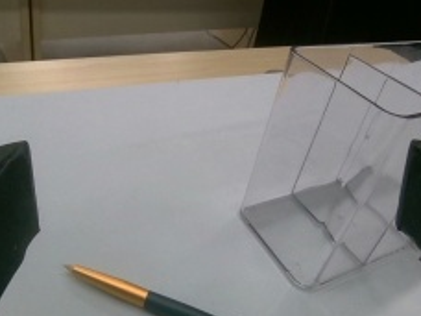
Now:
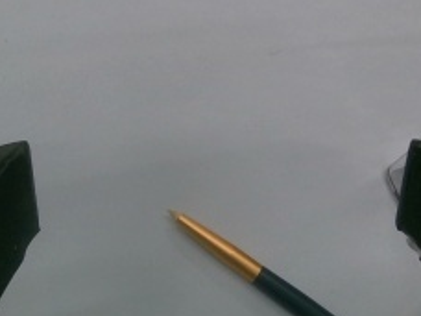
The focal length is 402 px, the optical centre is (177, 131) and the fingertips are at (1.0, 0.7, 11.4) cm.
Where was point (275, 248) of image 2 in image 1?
[160, 279]
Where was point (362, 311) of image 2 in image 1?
[240, 312]
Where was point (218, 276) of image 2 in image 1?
[113, 309]
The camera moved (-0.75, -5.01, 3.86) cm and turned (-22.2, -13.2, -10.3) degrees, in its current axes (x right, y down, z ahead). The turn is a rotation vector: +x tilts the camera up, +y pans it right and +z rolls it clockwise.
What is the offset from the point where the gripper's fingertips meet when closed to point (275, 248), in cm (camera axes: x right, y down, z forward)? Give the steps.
Match in image 1: (160, 279)
Lens distortion: small
Corrected for the turn = (160, 279) rotated by (22.2, 13.2, 10.3) degrees = (241, 121)
Parallax in y = 121 - 248 = -127 px
Pixels from centre = 121 - 131 = -10 px
Depth = (focal length · move down - pixels from centre · move ahead) / parallax = (402 · (-5.01) - (-10) · 3.86) / (-127) = (-2014.02 - (-38.6)) / (-127) = -1975.42 / (-127) = 15.6 cm
Right of the camera = (x - centre x) · depth / focal length = (275 - 177) · 15.6 / 402 = 3.8 cm
Down from the camera = (y - centre y) · depth / focal length = (248 - 131) · 15.6 / 402 = 4.5 cm
Offset = (right, down, depth) - fingertips = (3.8, 4.5, 15.6) - (1.0, 0.7, 11.4) = (2.8, 3.8, 4.2) cm
Would closing now pinch that exact spot? no
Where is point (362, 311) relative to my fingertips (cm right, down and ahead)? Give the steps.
Match in image 1: (240, 312)
Lens distortion: small
Corrected for the turn = (240, 312) rotated by (22.2, 13.2, 10.3) degrees = (310, 166)
Parallax in y = 166 - 311 = -145 px
Pixels from centre = 166 - 131 = 35 px
Depth = (focal length · move down - pixels from centre · move ahead) / parallax = (402 · (-5.01) - 35 · 3.86) / (-145) = (-2014.02 - 135.1) / (-145) = -2149.12 / (-145) = 14.8 cm
Right of the camera = (x - centre x) · depth / focal length = (362 - 177) · 14.8 / 402 = 6.8 cm
Down from the camera = (y - centre y) · depth / focal length = (311 - 131) · 14.8 / 402 = 6.6 cm
Offset = (right, down, depth) - fingertips = (6.8, 6.6, 14.8) - (1.0, 0.7, 11.4) = (5.8, 5.9, 3.4) cm
Would closing now pinch that exact spot? no
